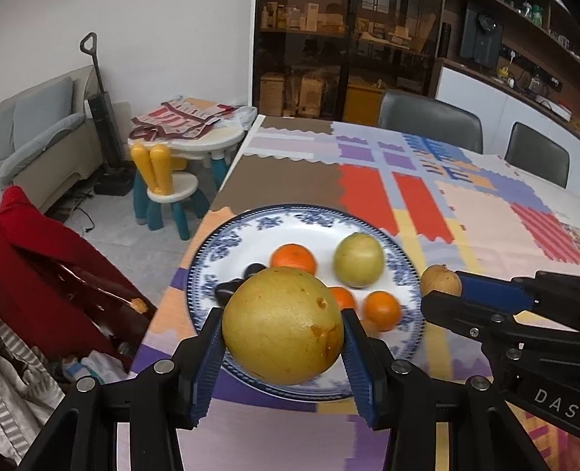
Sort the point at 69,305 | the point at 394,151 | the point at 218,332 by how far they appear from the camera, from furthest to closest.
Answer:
the point at 394,151 > the point at 69,305 > the point at 218,332

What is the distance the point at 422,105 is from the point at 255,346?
806mm

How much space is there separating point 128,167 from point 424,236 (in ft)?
6.336

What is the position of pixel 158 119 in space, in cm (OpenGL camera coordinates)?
(-66.2, 59.4, -120.7)

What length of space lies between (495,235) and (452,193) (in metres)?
0.115

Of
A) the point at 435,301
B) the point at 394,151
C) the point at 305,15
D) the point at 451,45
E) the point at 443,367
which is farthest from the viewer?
the point at 451,45

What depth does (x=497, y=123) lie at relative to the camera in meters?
0.999

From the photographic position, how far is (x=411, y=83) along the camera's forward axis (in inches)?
47.96

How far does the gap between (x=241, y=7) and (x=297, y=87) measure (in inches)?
23.34

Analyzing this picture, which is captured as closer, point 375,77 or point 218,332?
point 218,332

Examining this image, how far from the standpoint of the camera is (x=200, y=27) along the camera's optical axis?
1.169 metres

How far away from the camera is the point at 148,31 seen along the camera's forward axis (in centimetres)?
115.6

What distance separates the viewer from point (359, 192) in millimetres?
390

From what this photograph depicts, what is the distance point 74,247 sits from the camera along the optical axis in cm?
28.0

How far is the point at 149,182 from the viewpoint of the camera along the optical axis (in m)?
1.152

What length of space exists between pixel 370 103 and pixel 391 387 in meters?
1.326

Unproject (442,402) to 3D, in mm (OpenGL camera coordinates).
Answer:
(46, -49, -62)

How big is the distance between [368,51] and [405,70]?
223 millimetres

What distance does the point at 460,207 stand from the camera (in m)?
0.396

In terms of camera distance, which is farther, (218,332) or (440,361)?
(440,361)

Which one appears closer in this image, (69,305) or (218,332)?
(218,332)

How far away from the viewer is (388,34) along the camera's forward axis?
102.2cm

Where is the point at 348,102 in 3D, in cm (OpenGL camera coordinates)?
(27.3, 61.9, -116.8)
